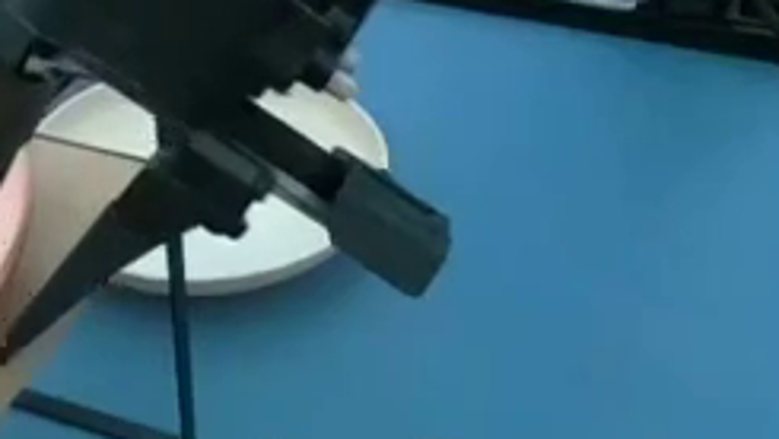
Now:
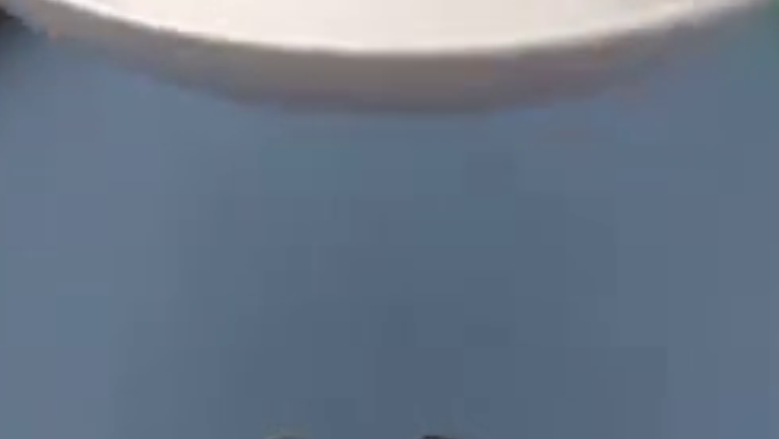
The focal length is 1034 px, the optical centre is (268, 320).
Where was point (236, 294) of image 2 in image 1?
out of view
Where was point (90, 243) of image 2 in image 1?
out of view
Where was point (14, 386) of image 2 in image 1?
out of view
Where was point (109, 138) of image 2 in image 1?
[414, 393]
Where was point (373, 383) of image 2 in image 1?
out of view
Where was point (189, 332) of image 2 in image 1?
out of view
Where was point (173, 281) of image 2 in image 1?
out of view
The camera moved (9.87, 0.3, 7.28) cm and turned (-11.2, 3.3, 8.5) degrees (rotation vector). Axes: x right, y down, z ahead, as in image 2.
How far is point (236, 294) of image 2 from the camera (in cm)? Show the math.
In image 1: out of view, so can't triangulate
Estimated depth: about 35.3 cm
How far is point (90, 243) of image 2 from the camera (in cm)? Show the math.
In image 1: out of view, so can't triangulate
Estimated depth: about 37.0 cm
